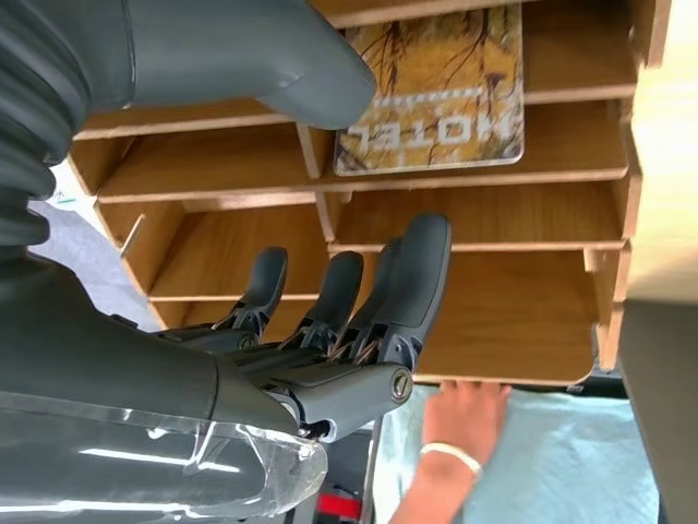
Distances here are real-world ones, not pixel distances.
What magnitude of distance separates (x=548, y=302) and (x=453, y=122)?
4.00 inches

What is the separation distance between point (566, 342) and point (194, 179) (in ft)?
0.525

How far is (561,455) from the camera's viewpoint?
19.31 inches

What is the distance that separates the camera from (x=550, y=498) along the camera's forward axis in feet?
1.547

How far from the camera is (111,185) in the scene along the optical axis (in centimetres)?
19.7

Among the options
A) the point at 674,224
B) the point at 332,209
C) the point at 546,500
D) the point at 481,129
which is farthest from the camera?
the point at 546,500

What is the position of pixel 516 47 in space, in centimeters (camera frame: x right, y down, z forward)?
(4.7, -6.0, 12.9)

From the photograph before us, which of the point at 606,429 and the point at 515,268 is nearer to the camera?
the point at 515,268

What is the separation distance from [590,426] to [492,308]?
0.394 meters

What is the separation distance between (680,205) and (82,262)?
2.368 m

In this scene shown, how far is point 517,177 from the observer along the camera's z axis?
140mm

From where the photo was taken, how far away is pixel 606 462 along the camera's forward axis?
476 mm

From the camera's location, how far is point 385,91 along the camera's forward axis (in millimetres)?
140

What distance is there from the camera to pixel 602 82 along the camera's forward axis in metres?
0.125

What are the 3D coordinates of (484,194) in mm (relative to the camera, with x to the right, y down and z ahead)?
(50, -25, 171)

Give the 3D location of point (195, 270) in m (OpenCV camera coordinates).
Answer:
(-0.072, 0.004, 0.223)

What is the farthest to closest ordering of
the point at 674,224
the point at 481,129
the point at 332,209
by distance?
the point at 674,224
the point at 332,209
the point at 481,129

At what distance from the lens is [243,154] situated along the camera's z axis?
0.186m

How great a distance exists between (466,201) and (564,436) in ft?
1.432

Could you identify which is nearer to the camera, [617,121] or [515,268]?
[617,121]

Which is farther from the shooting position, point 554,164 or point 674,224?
point 674,224

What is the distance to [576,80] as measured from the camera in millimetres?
128

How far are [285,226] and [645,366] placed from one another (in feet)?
0.847
